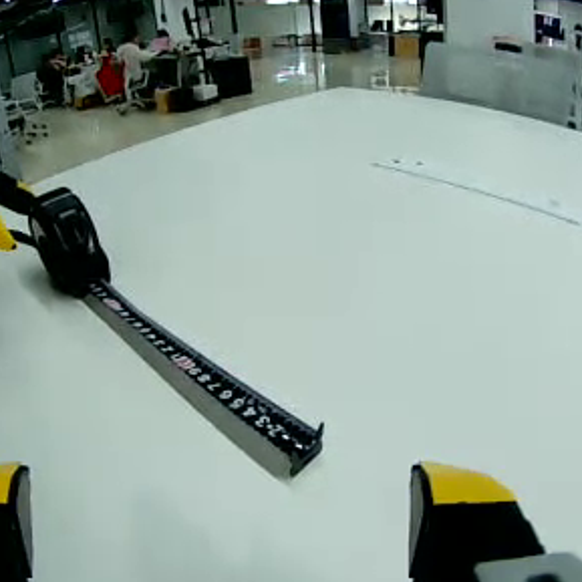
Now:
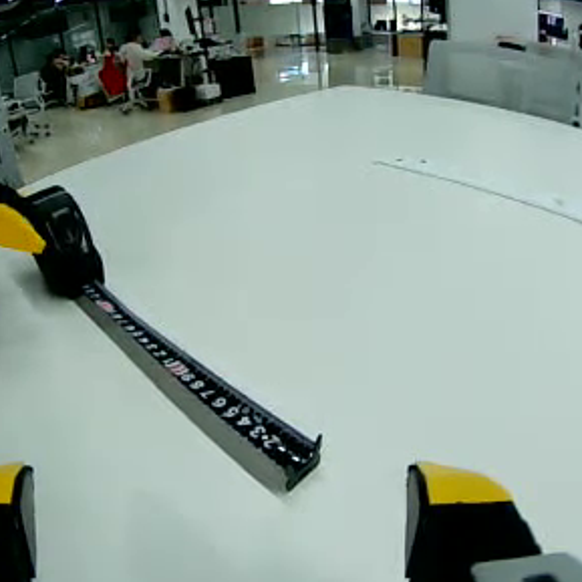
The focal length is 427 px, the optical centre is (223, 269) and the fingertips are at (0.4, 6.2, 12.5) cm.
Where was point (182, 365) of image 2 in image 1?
[189, 360]
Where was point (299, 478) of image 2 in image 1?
[302, 464]
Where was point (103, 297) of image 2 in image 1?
[110, 295]
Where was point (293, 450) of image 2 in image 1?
[297, 438]
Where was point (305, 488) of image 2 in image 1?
[307, 474]
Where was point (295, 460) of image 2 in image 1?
[298, 447]
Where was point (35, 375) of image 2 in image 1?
[43, 372]
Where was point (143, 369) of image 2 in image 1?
[151, 364]
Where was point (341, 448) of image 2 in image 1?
[343, 438]
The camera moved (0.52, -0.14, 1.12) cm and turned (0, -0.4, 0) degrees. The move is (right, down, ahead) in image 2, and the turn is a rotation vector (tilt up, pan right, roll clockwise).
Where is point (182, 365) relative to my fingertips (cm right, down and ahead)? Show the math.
Same point in image 1: (189, 360)
Lens distortion: small
Without the rotation = (189, 360) rotated by (0, 0.4, 0) degrees = (192, 360)
Shift in x = 192 − 182 = 10 px
Pixels from centre = 192 − 223 = -31 px
Depth = (focal length × move right − pixels from centre × move ahead) / shift = (427 × 0.52 − (-31) × 1.12) / 10 = (222.04 − (-34.72)) / 10 = 256.76 / 10 = 25.7 cm
Right of the camera = (x − centre x) × depth / focal length = (182 − 223) × 25.7 / 427 = -2.5 cm
Down from the camera = (y − centre y) × depth / focal length = (365 − 269) × 25.7 / 427 = 5.8 cm
From the fingertips = (right, down, depth) − fingertips = (-2.5, 5.8, 25.7) − (0.4, 6.2, 12.5) = (-2.9, -0.4, 13.2) cm
Between the fingers? no
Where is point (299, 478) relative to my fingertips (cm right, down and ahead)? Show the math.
Same point in image 1: (302, 464)
Lens distortion: too large to triangulate
Depth ≈ 18.5 cm
Right of the camera ≈ 3.6 cm
Down from the camera ≈ 10.0 cm
From the fingertips = (right, down, depth) − fingertips = (3.6, 10.0, 18.5) − (0.4, 6.2, 12.5) = (3.2, 3.8, 6.0) cm
Between the fingers? no
